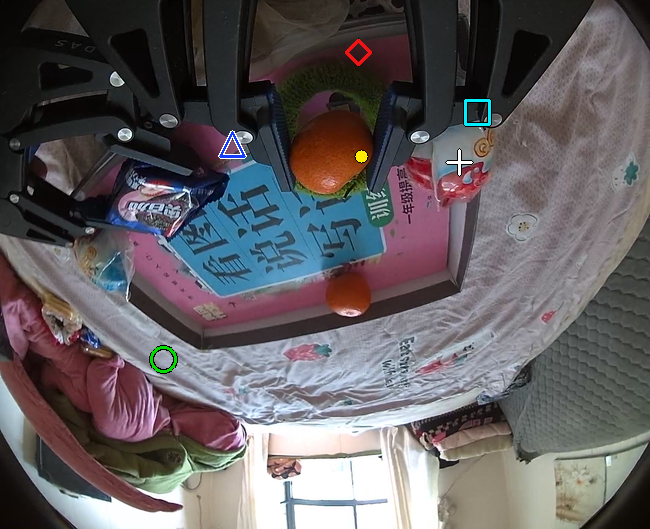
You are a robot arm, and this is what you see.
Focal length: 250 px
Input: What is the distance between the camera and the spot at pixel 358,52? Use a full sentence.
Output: Looking through the camera, the spot at pixel 358,52 is about 9.8 centimetres away.
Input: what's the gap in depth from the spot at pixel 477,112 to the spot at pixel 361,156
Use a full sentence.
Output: Subtracting the depth of the spot at pixel 477,112 from that of the spot at pixel 361,156 gives 2.8 centimetres.
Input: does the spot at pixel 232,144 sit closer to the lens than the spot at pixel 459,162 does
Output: No
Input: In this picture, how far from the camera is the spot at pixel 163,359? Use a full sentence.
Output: The scene depth at the spot at pixel 163,359 is 36.5 centimetres.
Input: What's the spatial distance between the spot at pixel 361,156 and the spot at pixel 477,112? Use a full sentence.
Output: distance from the spot at pixel 361,156 to the spot at pixel 477,112 is roughly 4.7 centimetres
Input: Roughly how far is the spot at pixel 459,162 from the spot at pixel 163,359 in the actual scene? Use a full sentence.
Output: Measured point to point, the spot at pixel 459,162 and the spot at pixel 163,359 are 51.8 centimetres apart.
